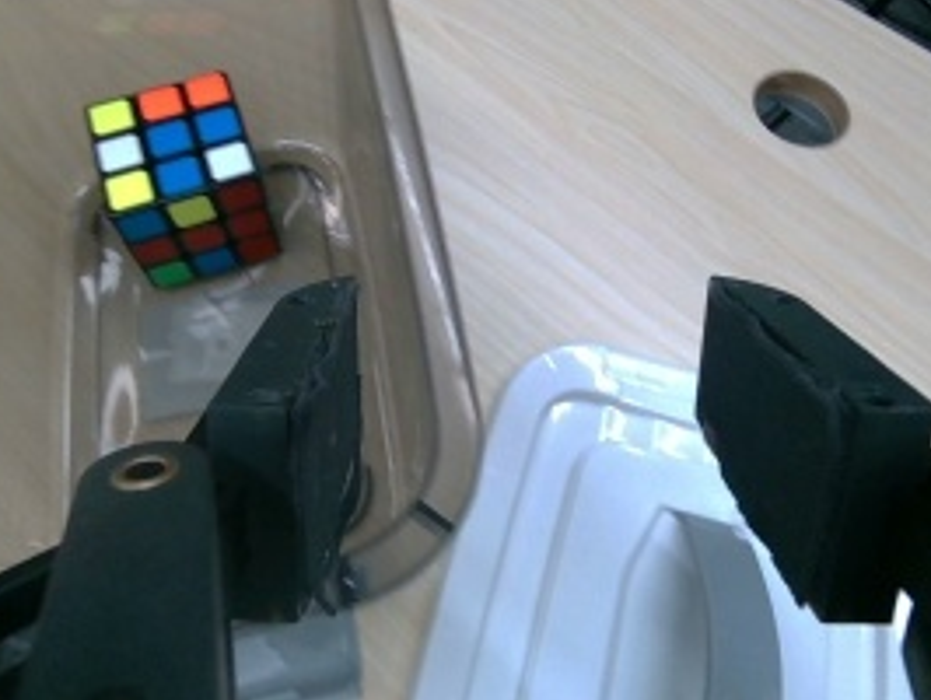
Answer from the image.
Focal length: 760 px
(1) Can I get the width of the colour puzzle cube?
Solution: about 53 mm
(2) Length of the colour puzzle cube?
Solution: about 78 mm
